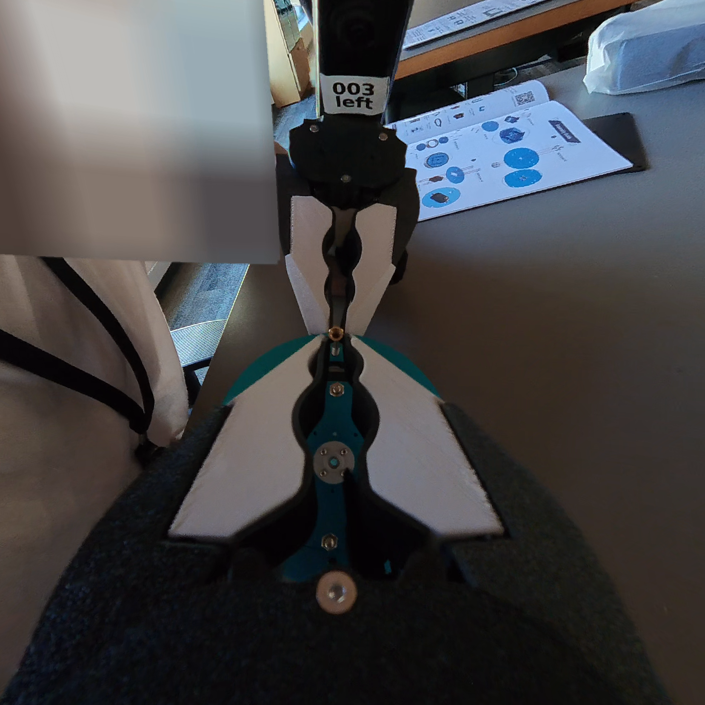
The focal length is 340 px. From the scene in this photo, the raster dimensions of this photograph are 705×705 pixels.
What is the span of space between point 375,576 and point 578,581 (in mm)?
89

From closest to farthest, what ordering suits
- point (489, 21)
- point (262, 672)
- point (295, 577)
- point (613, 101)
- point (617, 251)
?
point (262, 672) → point (295, 577) → point (617, 251) → point (613, 101) → point (489, 21)

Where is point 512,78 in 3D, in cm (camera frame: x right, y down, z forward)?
(40.2, -68.5, 93.0)

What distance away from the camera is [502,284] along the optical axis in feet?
0.910

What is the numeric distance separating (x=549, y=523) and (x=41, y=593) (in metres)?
0.267

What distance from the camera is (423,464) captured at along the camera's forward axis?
0.250 feet

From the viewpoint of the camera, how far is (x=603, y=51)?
1.379 feet

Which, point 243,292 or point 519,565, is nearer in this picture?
point 519,565

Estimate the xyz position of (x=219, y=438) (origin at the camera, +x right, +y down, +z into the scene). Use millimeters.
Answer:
(-33, 21, 81)

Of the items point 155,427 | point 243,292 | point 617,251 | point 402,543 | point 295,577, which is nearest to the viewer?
point 402,543

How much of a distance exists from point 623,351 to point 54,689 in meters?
0.269

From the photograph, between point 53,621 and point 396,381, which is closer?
point 53,621

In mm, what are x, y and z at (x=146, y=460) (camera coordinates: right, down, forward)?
(-186, 99, 296)

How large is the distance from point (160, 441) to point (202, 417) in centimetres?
8.3

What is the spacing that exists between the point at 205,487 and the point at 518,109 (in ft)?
1.918

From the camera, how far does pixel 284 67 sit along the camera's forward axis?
13.074 ft

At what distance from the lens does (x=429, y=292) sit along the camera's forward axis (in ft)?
0.961

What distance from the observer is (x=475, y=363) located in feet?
0.766

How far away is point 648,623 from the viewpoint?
0.131m

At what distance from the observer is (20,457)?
0.195 meters

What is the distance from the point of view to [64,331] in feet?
0.752

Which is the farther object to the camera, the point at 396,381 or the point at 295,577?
the point at 295,577

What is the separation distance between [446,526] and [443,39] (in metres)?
1.122
